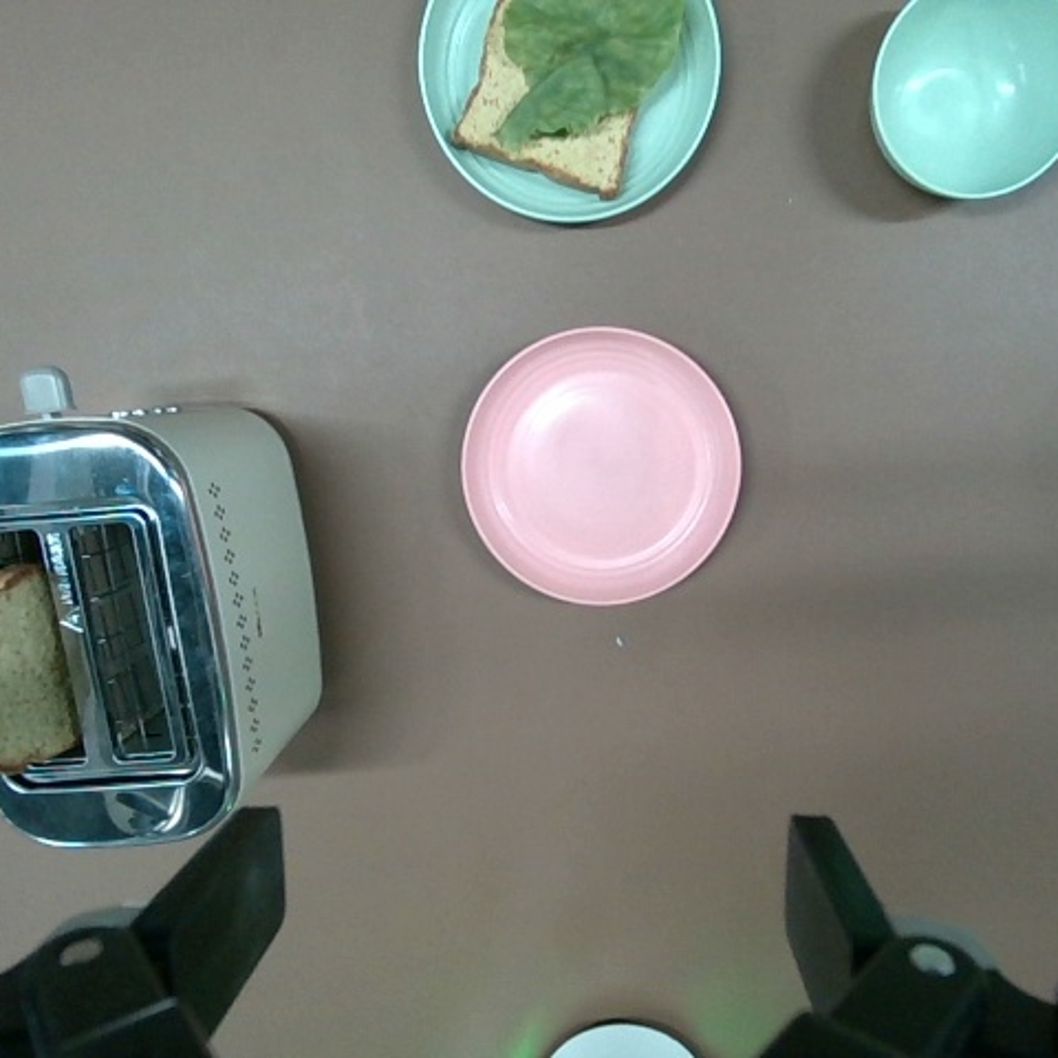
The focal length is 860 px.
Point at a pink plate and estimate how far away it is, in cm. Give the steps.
Position in the image: (605, 463)
Edges: (461, 466), (743, 466)
Size in pixels = 743 - 461 = 282 px
True size ≈ 20.3 cm
Distance = focal length × true size / size in pixels = 860 × 20.3 / 282 = 61.9 cm
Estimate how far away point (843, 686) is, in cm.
65.6
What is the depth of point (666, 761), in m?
0.671
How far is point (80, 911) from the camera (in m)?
0.699
